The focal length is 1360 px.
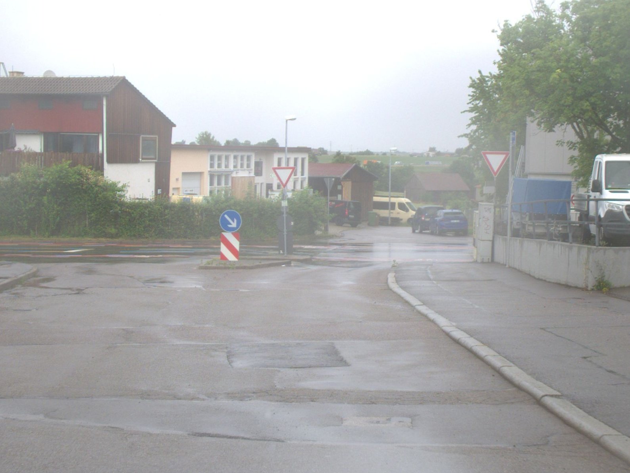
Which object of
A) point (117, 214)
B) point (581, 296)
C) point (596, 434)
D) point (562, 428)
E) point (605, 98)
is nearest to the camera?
point (596, 434)

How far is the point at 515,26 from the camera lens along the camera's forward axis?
41492 mm

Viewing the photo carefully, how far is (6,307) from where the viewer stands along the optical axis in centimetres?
2202

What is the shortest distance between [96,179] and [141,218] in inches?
115

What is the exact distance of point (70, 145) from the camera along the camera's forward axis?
79.2 meters

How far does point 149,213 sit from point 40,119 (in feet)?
48.3

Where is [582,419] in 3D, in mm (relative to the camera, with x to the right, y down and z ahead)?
(1939, 1311, 9877)

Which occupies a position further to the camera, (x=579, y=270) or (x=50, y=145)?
(x=50, y=145)

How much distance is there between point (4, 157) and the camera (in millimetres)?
73564

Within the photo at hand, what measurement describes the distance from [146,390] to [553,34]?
31.7 meters

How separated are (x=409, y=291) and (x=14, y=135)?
56.4 metres

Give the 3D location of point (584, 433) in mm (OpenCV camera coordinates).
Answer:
(1888, 1371, 9550)

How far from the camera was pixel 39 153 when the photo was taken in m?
73.4

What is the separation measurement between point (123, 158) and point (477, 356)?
60389 millimetres

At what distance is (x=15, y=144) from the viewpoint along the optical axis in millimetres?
78146

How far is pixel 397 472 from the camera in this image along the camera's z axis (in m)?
8.11

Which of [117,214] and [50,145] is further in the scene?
[50,145]

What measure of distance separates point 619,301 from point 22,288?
1215cm

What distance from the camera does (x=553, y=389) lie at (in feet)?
37.7

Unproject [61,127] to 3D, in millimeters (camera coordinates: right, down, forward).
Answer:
(-14145, -6026, 75762)

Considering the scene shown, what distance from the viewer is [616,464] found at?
836 cm

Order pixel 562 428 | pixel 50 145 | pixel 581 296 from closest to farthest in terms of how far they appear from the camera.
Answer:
pixel 562 428, pixel 581 296, pixel 50 145
